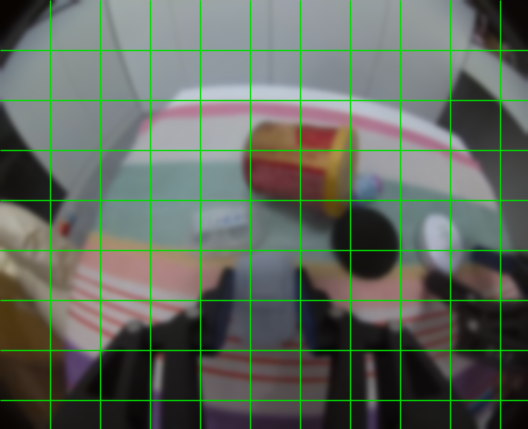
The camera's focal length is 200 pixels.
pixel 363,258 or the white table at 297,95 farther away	The white table at 297,95.
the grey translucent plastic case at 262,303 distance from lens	11.2 centimetres.
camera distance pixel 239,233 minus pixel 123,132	-86.1 centimetres.
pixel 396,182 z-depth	16.8 centimetres.
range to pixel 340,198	11.4 centimetres.
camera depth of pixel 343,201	12.0 centimetres.
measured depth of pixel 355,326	6.6 centimetres.
